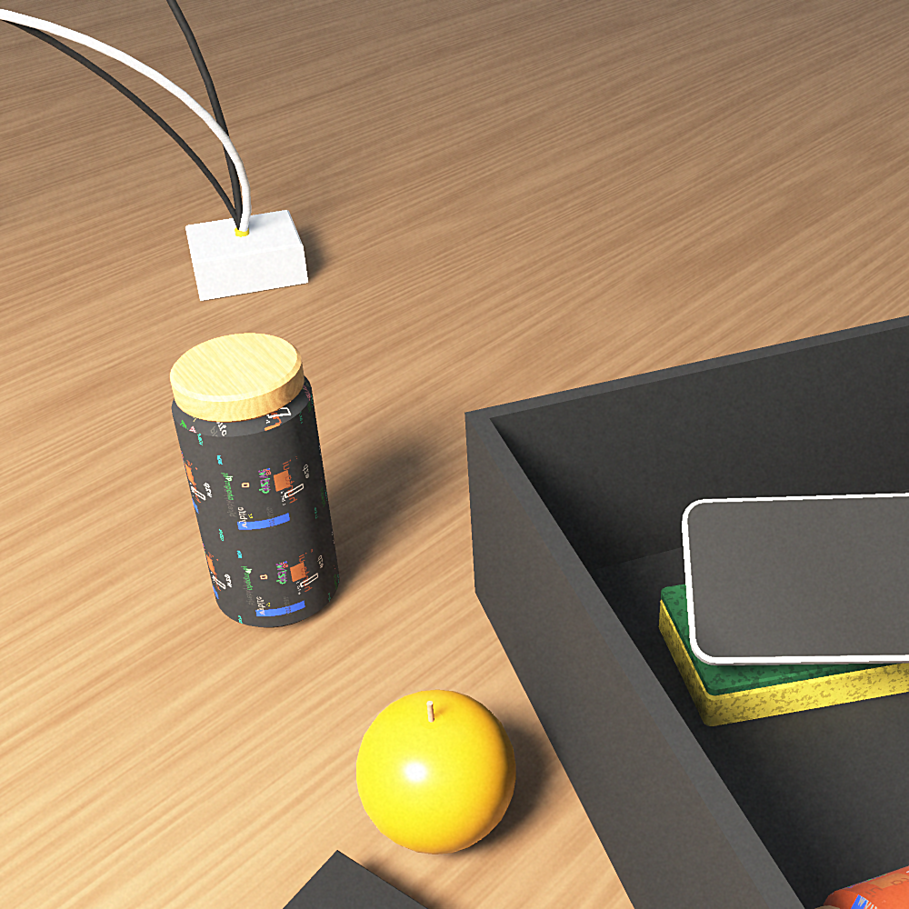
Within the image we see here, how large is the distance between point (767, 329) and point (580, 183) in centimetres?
33.1

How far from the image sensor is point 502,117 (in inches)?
50.62

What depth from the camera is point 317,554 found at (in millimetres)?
599

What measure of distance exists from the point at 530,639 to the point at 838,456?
0.233m

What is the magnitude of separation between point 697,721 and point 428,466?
0.262m

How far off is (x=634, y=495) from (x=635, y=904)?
224 mm

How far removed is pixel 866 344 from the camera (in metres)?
0.607

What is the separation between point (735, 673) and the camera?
1.735 feet

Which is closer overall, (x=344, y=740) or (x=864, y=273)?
(x=344, y=740)

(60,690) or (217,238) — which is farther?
(217,238)

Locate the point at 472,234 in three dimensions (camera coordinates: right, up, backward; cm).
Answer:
(1.6, 20.0, -102.6)

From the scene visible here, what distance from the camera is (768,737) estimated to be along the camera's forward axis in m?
0.532

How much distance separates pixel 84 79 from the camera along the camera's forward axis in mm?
1502

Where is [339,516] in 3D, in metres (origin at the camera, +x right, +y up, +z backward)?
(-0.071, -0.038, -0.694)

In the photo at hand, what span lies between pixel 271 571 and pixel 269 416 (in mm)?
91

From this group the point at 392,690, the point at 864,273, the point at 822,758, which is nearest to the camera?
the point at 822,758

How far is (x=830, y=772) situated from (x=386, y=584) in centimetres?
25.5

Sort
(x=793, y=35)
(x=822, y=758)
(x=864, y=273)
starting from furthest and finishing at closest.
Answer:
(x=793, y=35) → (x=864, y=273) → (x=822, y=758)

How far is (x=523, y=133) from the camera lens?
1.240 metres

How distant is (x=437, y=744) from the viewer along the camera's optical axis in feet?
1.519

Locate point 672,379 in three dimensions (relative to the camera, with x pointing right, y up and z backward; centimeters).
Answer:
(11.2, 3.9, -57.9)

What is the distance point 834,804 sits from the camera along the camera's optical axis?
0.500 metres
